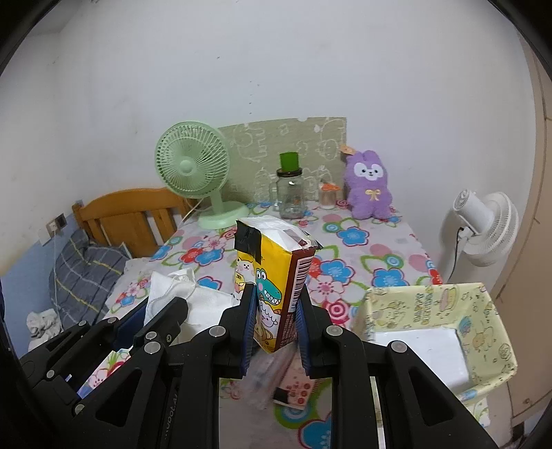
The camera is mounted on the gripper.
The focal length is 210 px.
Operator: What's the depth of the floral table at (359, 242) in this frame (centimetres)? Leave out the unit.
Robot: 47.5
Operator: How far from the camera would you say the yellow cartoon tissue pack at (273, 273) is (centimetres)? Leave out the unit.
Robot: 9.9
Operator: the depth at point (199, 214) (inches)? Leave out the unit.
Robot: 28.6
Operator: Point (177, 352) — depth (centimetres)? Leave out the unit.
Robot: 6.7
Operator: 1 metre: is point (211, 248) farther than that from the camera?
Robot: No.
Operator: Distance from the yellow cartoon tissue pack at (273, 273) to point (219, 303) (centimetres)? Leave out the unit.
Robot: 7.1
